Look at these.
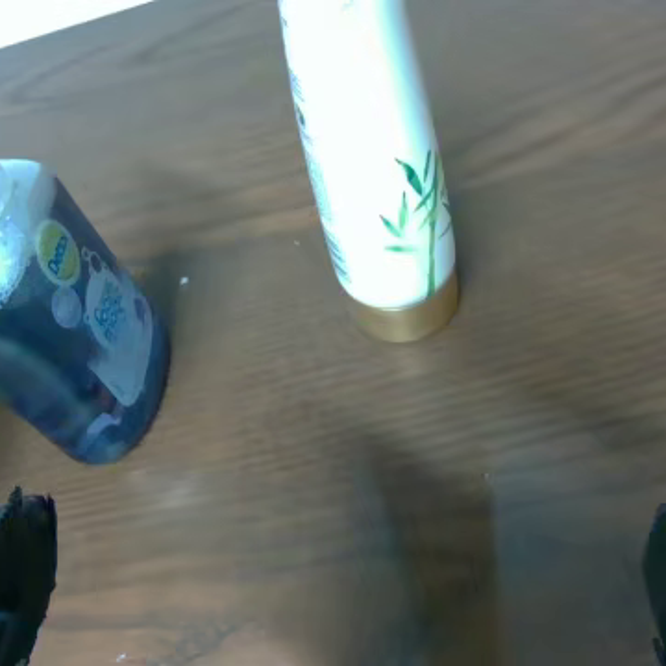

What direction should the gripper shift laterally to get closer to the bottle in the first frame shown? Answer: left
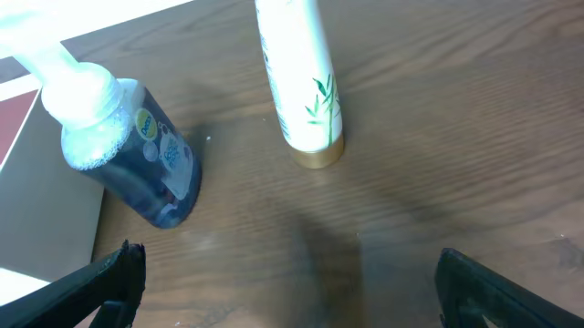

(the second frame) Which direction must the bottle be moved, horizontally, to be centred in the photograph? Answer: right
